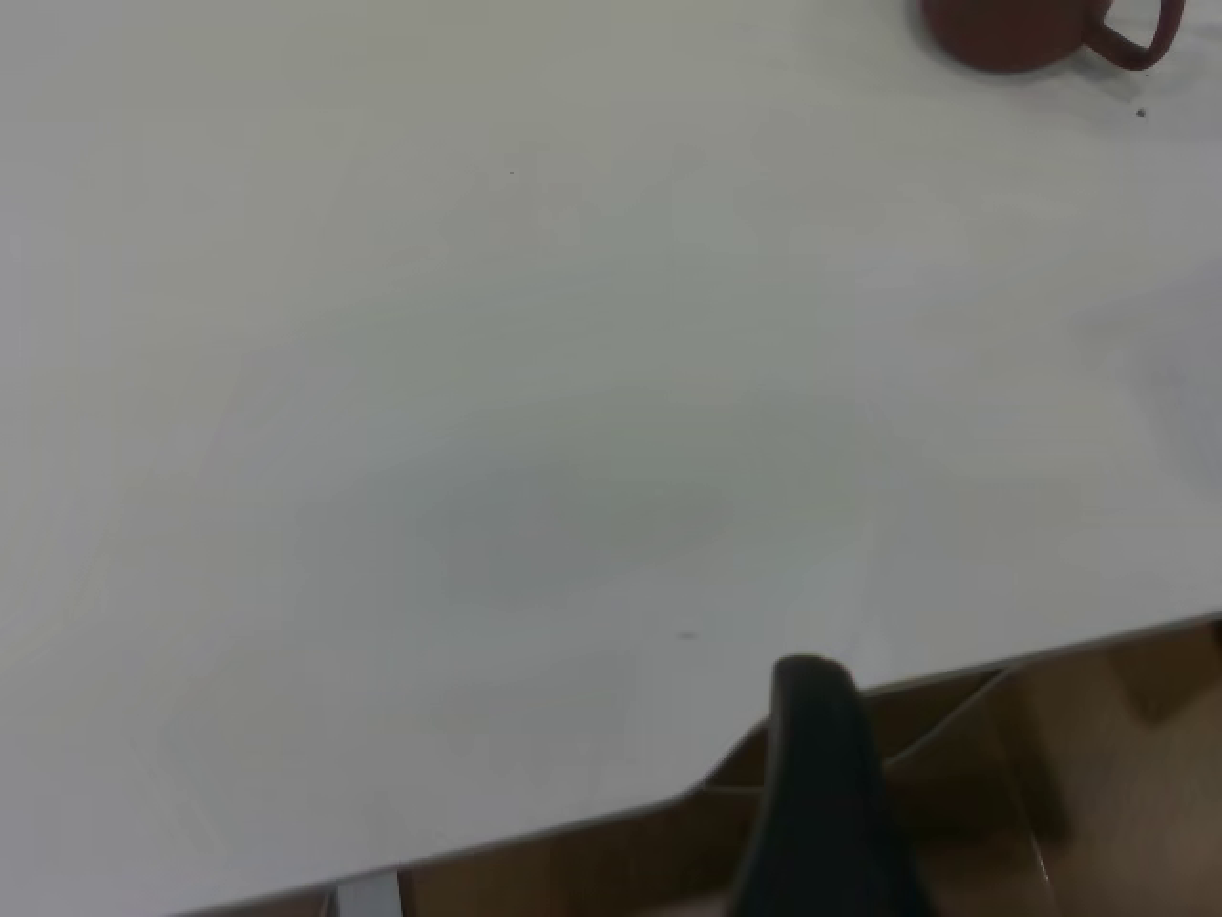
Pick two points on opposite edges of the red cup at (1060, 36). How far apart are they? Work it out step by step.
Physical size ~ 11.2 cm
Endpoints: (932, 36), (1175, 36)
Apparent size = 1175 - 932 = 243 px
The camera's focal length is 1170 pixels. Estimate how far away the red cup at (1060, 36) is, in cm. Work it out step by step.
Distance = focal length * physical size / apparent size = 1170 * 11.2 / 243 = 53.9 cm
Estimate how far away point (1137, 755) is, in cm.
141.5
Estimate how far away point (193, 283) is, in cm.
54.8
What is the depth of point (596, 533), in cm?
49.2
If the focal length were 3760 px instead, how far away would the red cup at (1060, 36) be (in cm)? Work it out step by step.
Distance = focal length * physical size / apparent size = 3760 * 11.2 / 243 = 173.3 cm
